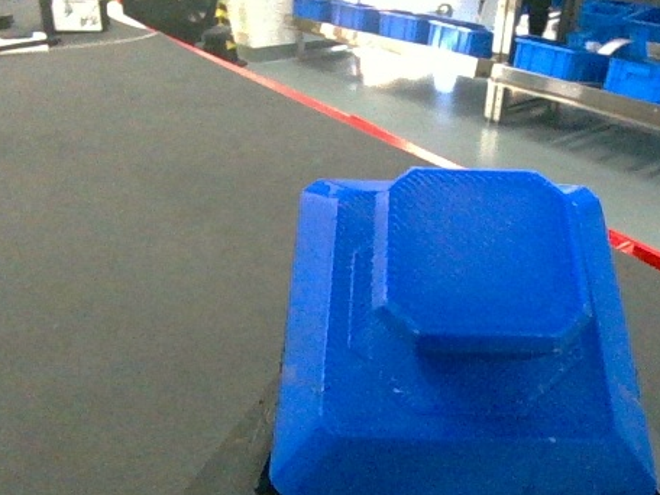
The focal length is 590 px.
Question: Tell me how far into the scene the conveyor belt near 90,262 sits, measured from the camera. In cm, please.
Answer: ~54.1 centimetres

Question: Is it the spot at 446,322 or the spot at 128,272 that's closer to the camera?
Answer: The spot at 446,322

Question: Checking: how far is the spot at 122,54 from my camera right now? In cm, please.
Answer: ~124.6 centimetres

